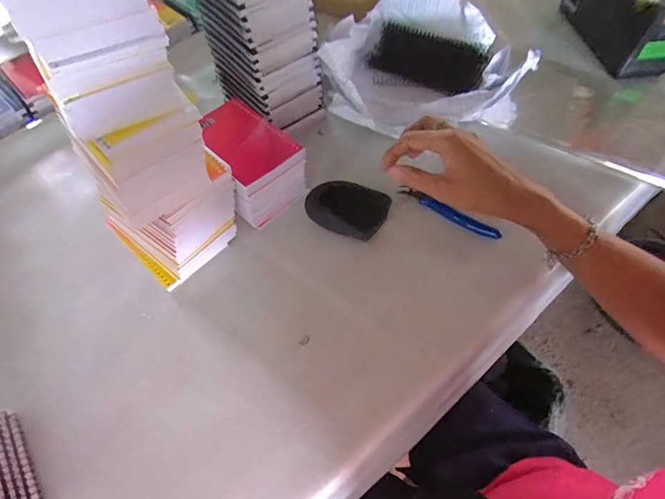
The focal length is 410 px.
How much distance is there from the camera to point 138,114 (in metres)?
0.312

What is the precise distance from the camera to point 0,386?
381 mm

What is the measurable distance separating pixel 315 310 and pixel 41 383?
0.268 meters

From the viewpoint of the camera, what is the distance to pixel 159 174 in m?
0.353

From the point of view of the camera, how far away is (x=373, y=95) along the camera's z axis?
1.843 feet

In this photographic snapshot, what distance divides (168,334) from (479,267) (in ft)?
1.077

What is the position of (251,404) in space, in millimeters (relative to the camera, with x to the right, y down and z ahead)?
(-73, 140, 364)

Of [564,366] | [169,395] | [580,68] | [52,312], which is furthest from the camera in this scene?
[564,366]

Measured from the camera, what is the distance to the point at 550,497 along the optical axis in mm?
373

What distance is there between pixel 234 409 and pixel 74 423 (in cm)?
14.5

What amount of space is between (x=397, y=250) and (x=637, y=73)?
0.419m

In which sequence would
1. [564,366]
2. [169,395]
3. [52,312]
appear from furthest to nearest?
[564,366] > [52,312] > [169,395]

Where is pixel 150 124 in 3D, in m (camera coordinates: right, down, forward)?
(-0.142, -0.097, 0.316)

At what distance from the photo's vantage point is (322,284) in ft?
1.379

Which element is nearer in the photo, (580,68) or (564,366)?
(580,68)

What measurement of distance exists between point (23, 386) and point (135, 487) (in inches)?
6.03

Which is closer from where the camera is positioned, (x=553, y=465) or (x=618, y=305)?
(x=618, y=305)

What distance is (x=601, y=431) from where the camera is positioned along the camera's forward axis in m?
1.010

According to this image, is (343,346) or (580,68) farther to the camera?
(580,68)

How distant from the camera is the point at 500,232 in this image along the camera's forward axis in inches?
17.10

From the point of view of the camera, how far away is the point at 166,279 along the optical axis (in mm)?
437

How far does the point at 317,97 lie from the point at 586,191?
13.93 inches

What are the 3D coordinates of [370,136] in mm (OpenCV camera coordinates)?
(47, -141, 503)
